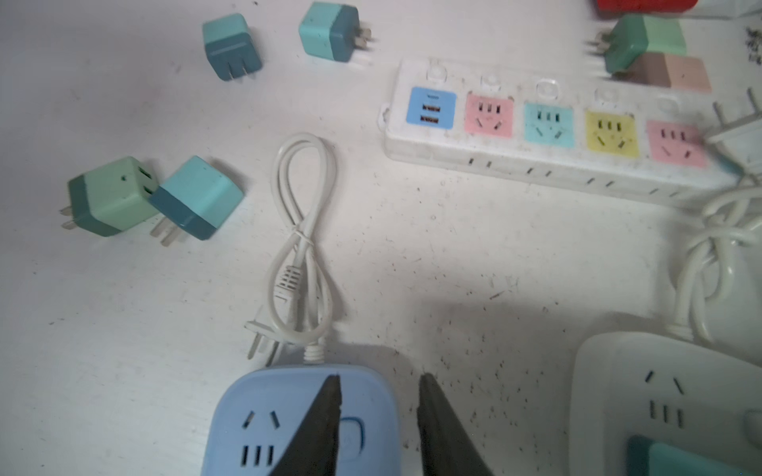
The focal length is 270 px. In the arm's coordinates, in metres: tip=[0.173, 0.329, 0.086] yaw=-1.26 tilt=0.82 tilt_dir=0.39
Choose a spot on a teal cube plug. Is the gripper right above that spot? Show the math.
Teal cube plug: pixel (331, 33)
Where the gripper would land: (387, 365)
Gap right in the image: about -0.045 m
Gap up in the image: about 0.253 m
Image right, in the arm's axes = (cos(yaw), sin(yaw)) = (cos(-1.26), sin(-1.26)) = (0.306, -0.952)
Image up, in the arm's axes = (-sin(yaw), cos(yaw)) = (0.952, 0.306)
Move = gap right * image right + gap up * image up = -0.045 * (0.306, -0.952) + 0.253 * (0.952, 0.306) = (0.227, 0.120) m
New position = tip + move = (0.173, 0.329) + (0.227, 0.120) = (0.400, 0.449) m
Distance to move = sqrt(0.227^2 + 0.120^2) = 0.257 m
Lined up (within 0.02 m)? 0.257 >= 0.02, so no
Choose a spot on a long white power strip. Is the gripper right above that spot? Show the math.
Long white power strip: pixel (588, 134)
Where the gripper would land: (387, 365)
Gap right in the image: about 0.144 m
Gap up in the image: about 0.141 m
Image right, in the arm's axes = (cos(yaw), sin(yaw)) = (cos(-1.26), sin(-1.26)) = (0.306, -0.952)
Image up, in the arm's axes = (-sin(yaw), cos(yaw)) = (0.952, 0.306)
Move = gap right * image right + gap up * image up = 0.144 * (0.306, -0.952) + 0.141 * (0.952, 0.306) = (0.178, -0.094) m
New position = tip + move = (0.173, 0.329) + (0.178, -0.094) = (0.351, 0.235) m
Distance to move = sqrt(0.178^2 + (-0.094)^2) = 0.201 m
Lined up (within 0.02 m)? 0.201 >= 0.02, so no
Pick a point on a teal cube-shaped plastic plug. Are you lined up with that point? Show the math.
Teal cube-shaped plastic plug: pixel (228, 43)
Where the gripper would land: (387, 365)
Gap right in the image: about -0.135 m
Gap up in the image: about 0.244 m
Image right, in the arm's axes = (cos(yaw), sin(yaw)) = (cos(-1.26), sin(-1.26)) = (0.306, -0.952)
Image up, in the arm's axes = (-sin(yaw), cos(yaw)) = (0.952, 0.306)
Move = gap right * image right + gap up * image up = -0.135 * (0.306, -0.952) + 0.244 * (0.952, 0.306) = (0.191, 0.203) m
New position = tip + move = (0.173, 0.329) + (0.191, 0.203) = (0.364, 0.532) m
Distance to move = sqrt(0.191^2 + 0.203^2) = 0.279 m
Lined up (within 0.02 m)? 0.279 >= 0.02, so no
